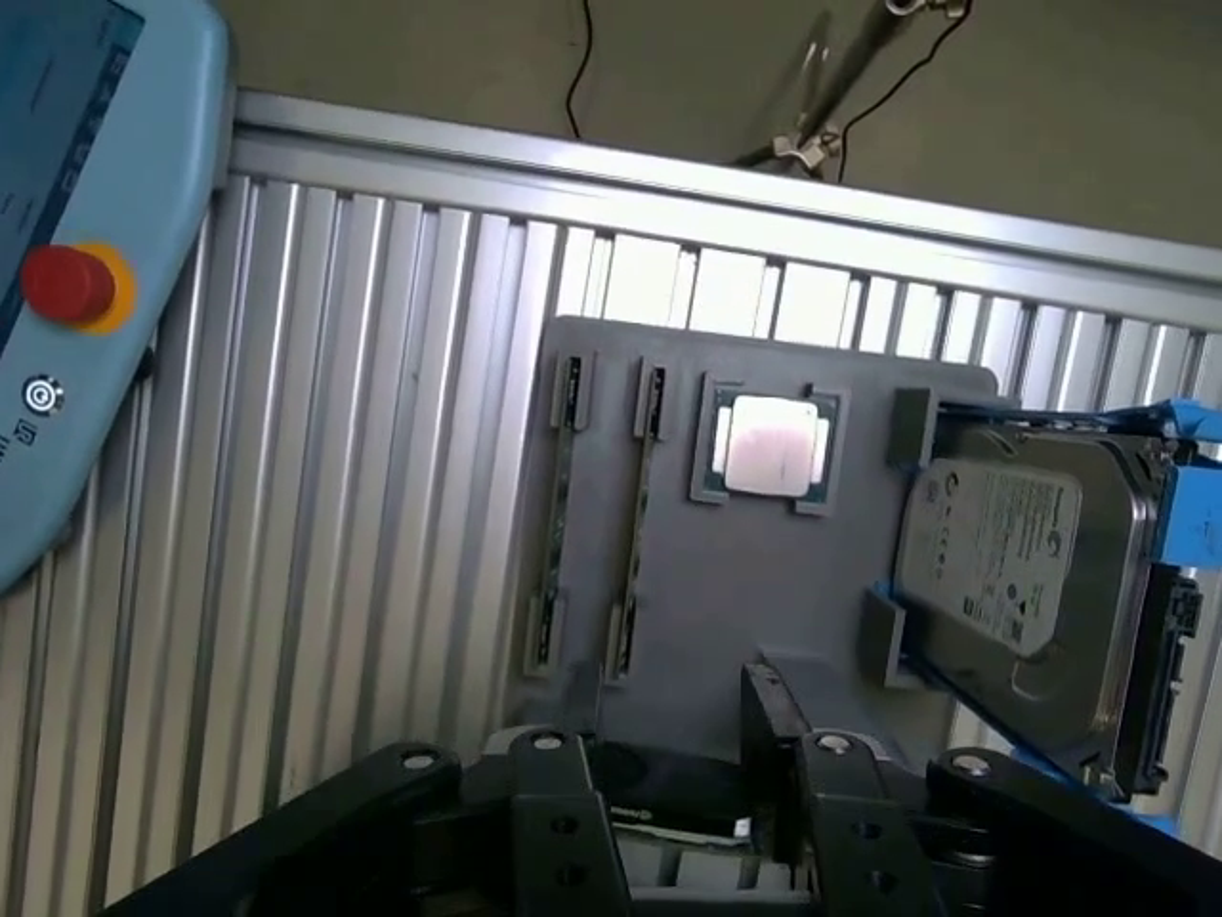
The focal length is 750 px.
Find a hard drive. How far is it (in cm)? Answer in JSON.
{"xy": [1051, 621], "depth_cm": 22.9}
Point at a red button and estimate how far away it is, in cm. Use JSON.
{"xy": [65, 281], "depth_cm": 28.3}
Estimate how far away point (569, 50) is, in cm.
115.1
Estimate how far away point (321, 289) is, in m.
0.347
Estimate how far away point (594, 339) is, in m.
0.341
